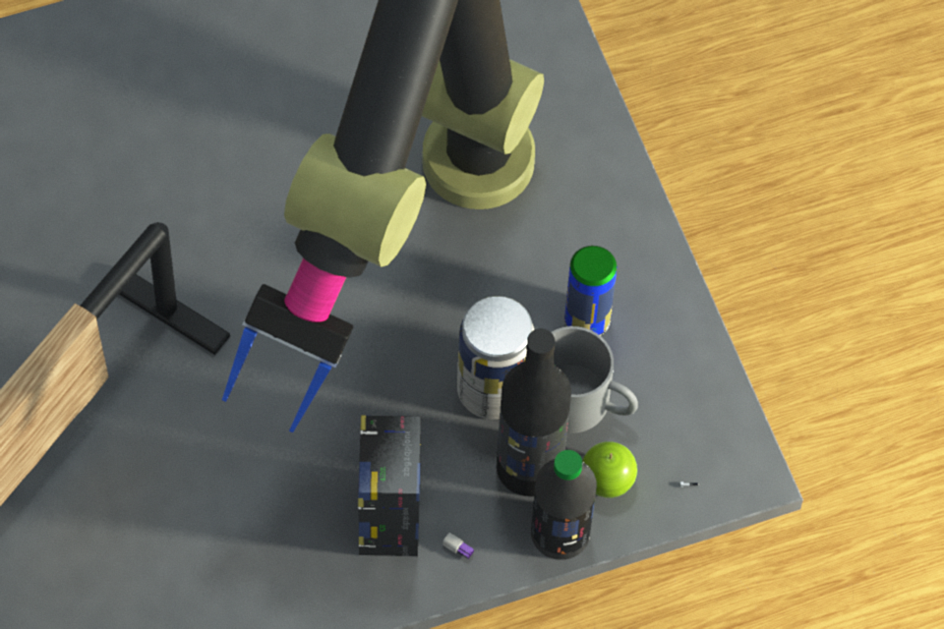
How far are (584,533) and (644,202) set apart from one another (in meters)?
0.465

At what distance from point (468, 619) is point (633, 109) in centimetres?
89.4

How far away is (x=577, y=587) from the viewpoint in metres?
4.672

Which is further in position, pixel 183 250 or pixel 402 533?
pixel 183 250

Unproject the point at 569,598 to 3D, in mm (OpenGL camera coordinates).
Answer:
(139, -403, -4664)

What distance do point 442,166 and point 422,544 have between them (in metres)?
0.476

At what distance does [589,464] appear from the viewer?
12.042 ft

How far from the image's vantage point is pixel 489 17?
350.1 cm

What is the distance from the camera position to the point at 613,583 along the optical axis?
4.676 metres

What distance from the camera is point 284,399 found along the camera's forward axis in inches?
147.88

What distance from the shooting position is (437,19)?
129.84 inches

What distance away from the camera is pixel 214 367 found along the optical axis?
377.4cm

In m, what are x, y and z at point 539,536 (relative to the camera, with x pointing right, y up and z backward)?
(0.075, -0.246, -3.640)

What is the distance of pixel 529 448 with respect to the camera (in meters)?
3.598

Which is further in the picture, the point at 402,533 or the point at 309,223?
the point at 402,533

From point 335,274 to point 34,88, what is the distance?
742mm

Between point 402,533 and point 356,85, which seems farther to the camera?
point 402,533
